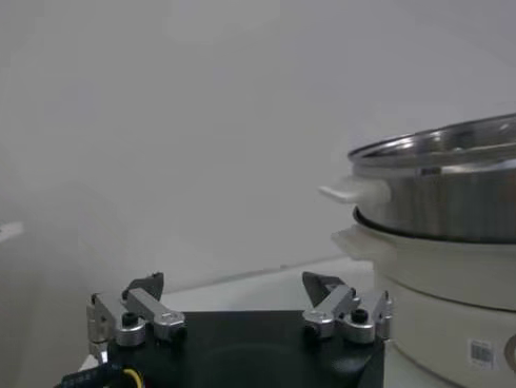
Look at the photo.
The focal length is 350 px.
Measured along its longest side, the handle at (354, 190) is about 7.1cm.
